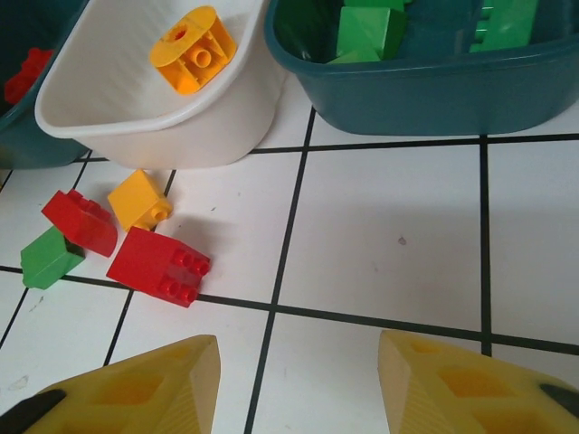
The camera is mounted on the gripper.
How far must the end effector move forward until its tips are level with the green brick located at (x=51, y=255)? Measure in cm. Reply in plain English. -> The along-axis distance from the fingertips to the green brick located at (x=51, y=255) works out to 14.0 centimetres.
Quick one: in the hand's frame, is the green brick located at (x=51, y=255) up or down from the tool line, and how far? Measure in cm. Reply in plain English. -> The gripper's vertical error to the green brick located at (x=51, y=255), expressed in its own frame, is 5.8 centimetres down.
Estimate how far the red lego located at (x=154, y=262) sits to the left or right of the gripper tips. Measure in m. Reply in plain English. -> Lining my fingers up with the red lego located at (x=154, y=262) takes a sideways move of 0.074 metres to the left.
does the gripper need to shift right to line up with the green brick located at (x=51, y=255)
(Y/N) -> N
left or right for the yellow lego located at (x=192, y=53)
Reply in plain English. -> The yellow lego located at (x=192, y=53) is positioned to the gripper's left.
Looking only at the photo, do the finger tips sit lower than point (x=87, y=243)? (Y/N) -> Y.
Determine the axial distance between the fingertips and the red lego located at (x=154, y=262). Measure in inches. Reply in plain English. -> The remaining forward travel before the fingers are even with the red lego located at (x=154, y=262) is 3.6 inches.
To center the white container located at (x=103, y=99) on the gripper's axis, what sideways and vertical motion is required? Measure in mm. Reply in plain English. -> The sideways and vertical offset from the gripper's axis to the white container located at (x=103, y=99) is 149 millimetres to the left and 34 millimetres up.
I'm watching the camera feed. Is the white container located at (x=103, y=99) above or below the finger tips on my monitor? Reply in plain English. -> The white container located at (x=103, y=99) appears above the finger tips in the image.
